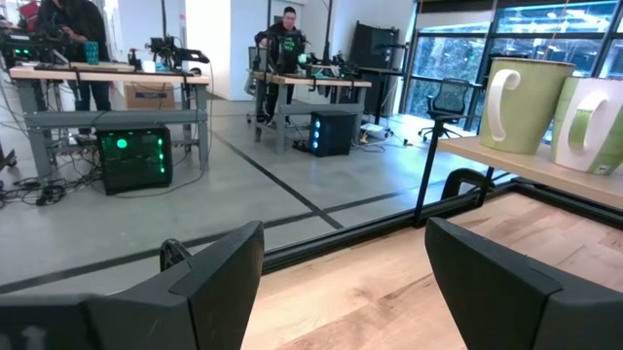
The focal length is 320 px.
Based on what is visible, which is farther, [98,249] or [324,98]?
[324,98]

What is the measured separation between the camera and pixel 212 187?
251.2 cm

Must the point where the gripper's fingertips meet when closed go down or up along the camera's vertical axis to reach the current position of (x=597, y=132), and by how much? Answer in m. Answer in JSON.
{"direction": "up", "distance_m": 0.069}

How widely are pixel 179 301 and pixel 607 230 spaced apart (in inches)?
29.71

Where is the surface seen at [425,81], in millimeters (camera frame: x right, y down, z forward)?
(1674, -1468, 4737)

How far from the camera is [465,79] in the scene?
4277mm

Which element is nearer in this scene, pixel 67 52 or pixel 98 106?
pixel 67 52

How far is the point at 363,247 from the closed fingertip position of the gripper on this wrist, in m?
0.341

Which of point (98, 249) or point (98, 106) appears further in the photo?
point (98, 106)

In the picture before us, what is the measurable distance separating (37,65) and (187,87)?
3.135 ft

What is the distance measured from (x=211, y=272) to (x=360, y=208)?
7.621 ft

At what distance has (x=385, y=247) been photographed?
44.4 cm

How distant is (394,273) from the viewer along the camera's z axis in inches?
15.33

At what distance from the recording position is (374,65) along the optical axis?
390.8 cm

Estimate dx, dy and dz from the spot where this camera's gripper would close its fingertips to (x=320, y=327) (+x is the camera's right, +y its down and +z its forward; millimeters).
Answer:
(-4, 123, 190)

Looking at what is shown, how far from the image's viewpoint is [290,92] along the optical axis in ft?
10.801

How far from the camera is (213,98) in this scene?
19.002 ft

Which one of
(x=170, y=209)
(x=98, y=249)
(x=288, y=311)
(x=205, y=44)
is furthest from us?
(x=205, y=44)

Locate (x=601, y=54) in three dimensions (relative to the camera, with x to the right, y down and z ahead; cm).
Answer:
(289.5, -125.1, 316.2)

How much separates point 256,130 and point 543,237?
3.616 m

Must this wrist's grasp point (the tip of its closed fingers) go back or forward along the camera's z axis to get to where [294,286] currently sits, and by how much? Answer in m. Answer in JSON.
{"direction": "forward", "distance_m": 0.241}

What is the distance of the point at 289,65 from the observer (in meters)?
3.345

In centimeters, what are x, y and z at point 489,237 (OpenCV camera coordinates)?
(27.9, 9.5, 50.1)

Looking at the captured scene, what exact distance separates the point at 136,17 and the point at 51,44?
2312 millimetres

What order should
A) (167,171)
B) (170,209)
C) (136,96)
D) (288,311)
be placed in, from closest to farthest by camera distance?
(288,311) < (170,209) < (167,171) < (136,96)

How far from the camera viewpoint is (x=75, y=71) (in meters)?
2.091

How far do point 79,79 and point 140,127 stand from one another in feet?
1.565
